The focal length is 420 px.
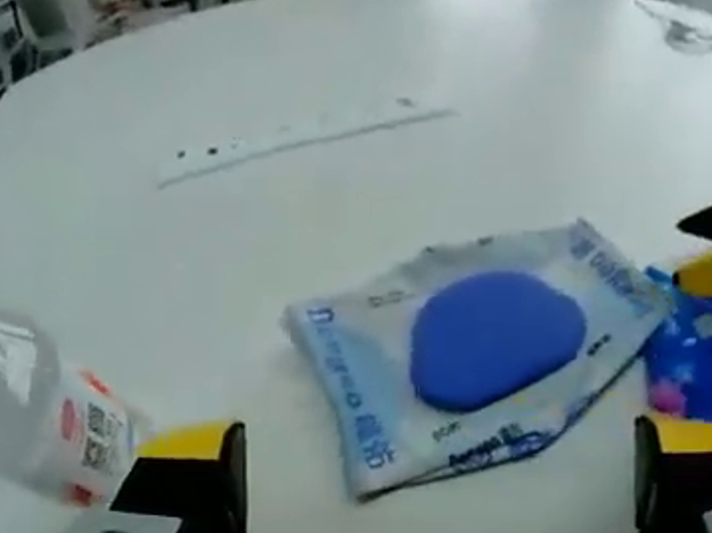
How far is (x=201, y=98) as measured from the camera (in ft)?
1.478

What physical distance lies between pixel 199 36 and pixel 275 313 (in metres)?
0.581

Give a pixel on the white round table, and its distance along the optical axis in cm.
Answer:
[547, 94], 42.6 cm

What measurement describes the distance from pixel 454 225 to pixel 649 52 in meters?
0.639

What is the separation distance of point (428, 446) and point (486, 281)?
0.349 ft

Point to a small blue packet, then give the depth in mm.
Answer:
(709,364), 185 mm

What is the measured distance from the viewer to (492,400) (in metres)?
0.205

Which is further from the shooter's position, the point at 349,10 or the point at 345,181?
the point at 349,10

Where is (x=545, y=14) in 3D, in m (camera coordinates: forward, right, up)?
(0.651, 0.351, 0.491)

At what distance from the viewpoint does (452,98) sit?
41.7cm

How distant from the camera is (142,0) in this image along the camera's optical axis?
7.023 feet

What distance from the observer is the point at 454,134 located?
37.3 centimetres

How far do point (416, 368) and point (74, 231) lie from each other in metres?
0.318

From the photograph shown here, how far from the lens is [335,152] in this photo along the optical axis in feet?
1.184

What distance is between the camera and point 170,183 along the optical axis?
0.350m

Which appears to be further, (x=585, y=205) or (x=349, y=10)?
(x=349, y=10)

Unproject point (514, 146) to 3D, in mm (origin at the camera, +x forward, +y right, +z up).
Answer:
(359, 144, 112)

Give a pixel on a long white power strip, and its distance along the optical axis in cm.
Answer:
(307, 134), 38.2 cm

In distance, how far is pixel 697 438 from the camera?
0.074m

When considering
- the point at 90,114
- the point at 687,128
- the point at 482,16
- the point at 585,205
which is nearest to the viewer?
the point at 585,205

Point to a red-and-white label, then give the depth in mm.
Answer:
(96, 434), 123 mm
